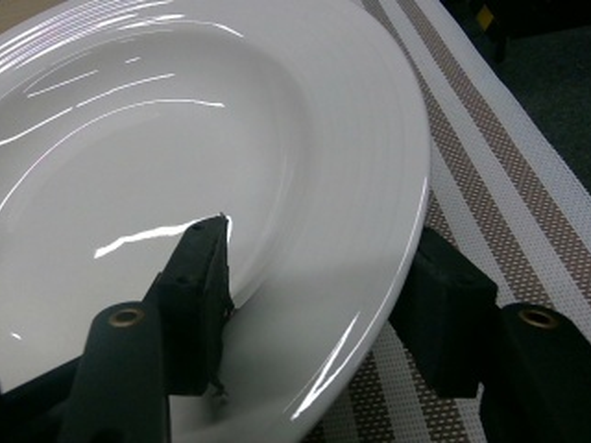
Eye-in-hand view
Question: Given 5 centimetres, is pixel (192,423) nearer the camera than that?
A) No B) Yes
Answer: A

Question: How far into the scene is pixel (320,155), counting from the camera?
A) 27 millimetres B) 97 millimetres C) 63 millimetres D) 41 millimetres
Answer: B

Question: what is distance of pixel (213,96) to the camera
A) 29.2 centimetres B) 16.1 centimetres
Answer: B

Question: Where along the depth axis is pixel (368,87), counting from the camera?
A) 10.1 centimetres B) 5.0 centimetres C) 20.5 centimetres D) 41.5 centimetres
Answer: A

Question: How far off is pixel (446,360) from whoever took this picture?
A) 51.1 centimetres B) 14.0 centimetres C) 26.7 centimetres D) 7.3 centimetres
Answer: D

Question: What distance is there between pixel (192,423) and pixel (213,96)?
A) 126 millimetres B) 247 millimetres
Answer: A

